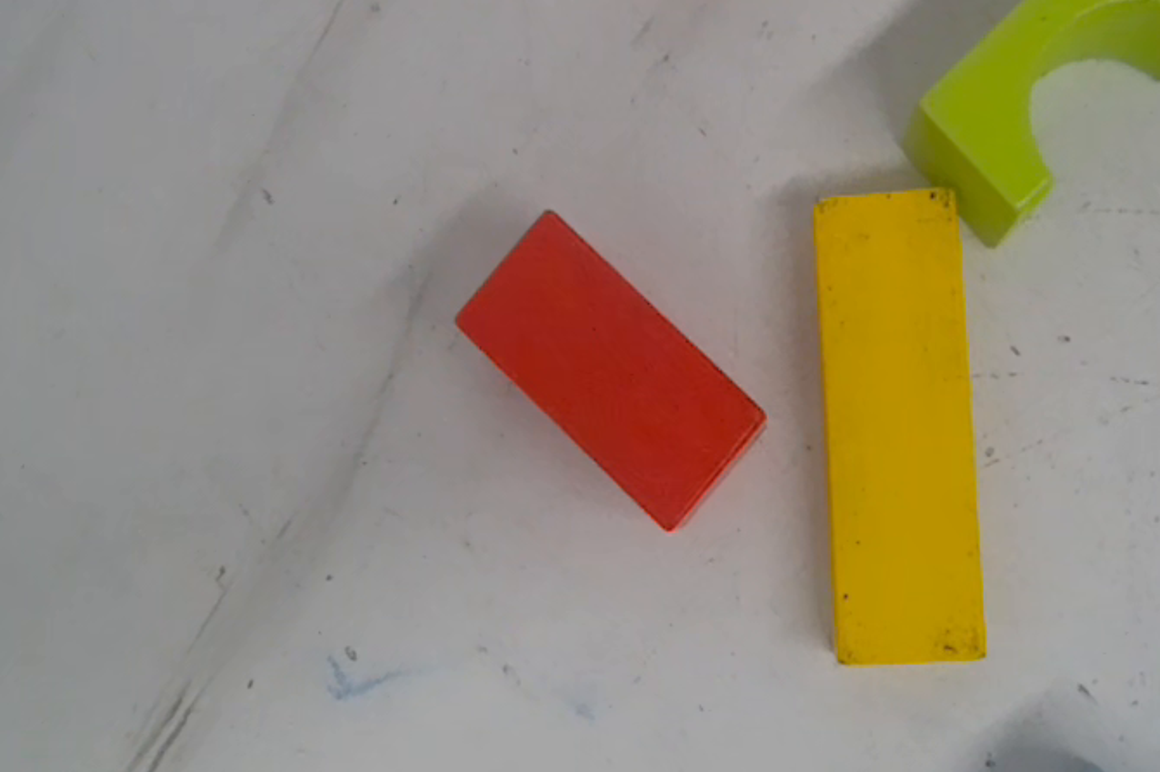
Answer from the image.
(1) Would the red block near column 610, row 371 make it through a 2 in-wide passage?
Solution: Yes
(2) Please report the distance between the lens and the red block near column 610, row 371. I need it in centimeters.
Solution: 22.9 cm
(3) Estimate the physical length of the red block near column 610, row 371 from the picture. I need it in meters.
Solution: 0.058 m
